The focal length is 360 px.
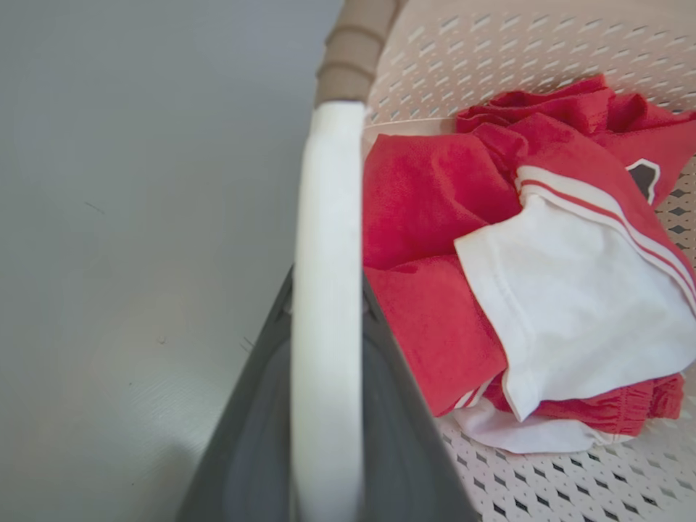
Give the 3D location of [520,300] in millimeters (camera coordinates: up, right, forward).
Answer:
(-18, 77, 168)

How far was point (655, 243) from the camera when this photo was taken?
178 millimetres

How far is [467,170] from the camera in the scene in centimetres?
16.4

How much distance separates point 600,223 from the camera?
16.7 centimetres

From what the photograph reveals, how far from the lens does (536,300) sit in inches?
6.69

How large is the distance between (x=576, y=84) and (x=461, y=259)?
11.5 centimetres

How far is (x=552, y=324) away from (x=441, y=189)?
0.271ft

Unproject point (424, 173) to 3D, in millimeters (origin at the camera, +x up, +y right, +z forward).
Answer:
(39, 34, 161)

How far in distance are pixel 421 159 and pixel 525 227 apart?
5.3cm

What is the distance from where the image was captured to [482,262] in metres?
0.160

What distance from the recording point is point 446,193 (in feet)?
0.527

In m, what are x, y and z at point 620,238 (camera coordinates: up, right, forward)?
(0.010, 0.124, 0.170)

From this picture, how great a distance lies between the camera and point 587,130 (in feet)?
0.591

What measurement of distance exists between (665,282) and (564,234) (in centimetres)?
6.4

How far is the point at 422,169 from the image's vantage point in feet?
0.528

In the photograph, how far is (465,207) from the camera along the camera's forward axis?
6.58 inches

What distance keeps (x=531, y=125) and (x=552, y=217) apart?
0.049m

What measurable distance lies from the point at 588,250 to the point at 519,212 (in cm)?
3.8
